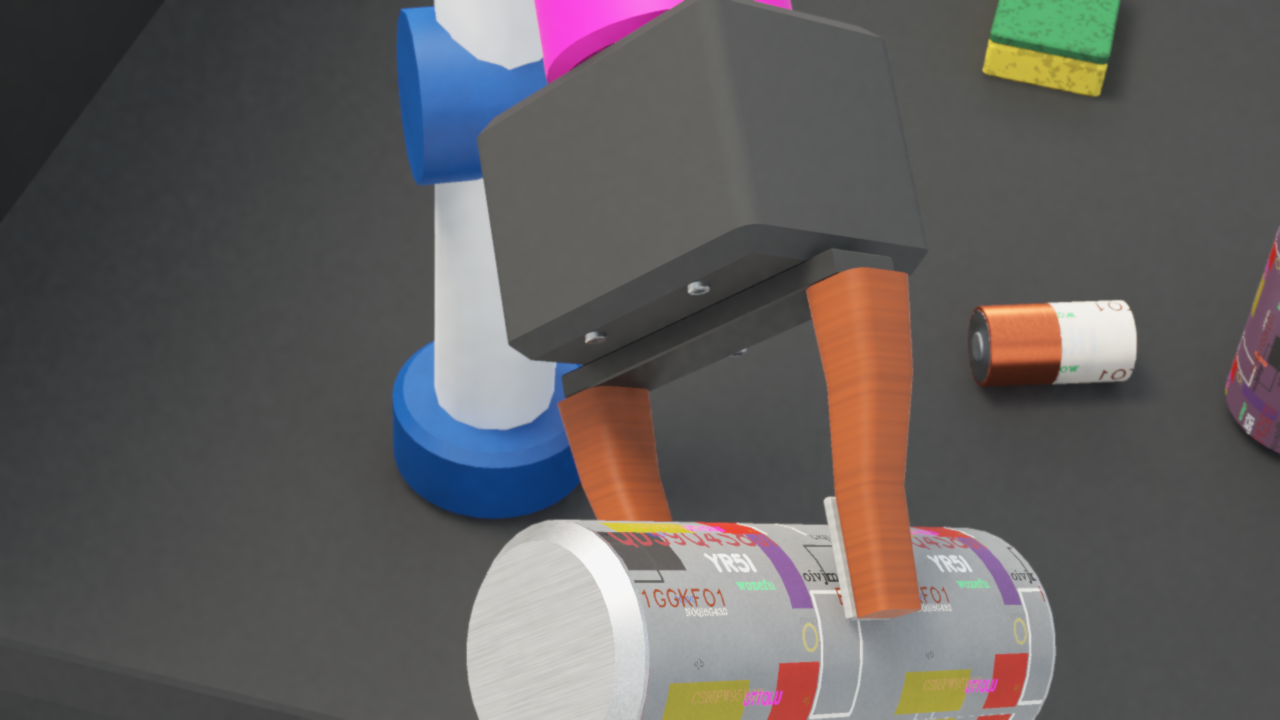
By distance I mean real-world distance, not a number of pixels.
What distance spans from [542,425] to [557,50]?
0.338 m

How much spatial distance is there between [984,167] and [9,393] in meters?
0.446

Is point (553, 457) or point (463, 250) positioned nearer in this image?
point (463, 250)

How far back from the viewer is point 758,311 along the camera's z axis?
1.548 ft

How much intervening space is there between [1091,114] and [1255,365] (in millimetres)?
219

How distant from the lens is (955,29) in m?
1.098

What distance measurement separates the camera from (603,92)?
482 mm

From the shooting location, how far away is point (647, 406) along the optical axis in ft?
1.699

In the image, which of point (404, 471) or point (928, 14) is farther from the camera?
point (928, 14)

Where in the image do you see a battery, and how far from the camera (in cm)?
[1051, 343], 88.5 cm

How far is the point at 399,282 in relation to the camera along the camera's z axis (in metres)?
0.929

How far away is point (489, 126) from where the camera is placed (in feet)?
1.684

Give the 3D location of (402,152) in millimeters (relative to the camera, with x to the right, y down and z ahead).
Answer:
(-107, -94, 995)

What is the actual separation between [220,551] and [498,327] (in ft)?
0.445

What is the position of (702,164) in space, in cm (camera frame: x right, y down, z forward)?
(1.3, -4.1, 45.8)

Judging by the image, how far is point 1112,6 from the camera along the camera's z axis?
1077 mm

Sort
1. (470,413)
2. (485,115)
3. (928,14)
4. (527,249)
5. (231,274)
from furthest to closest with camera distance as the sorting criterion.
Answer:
(928,14)
(231,274)
(470,413)
(485,115)
(527,249)

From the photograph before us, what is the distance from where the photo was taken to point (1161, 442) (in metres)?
0.888
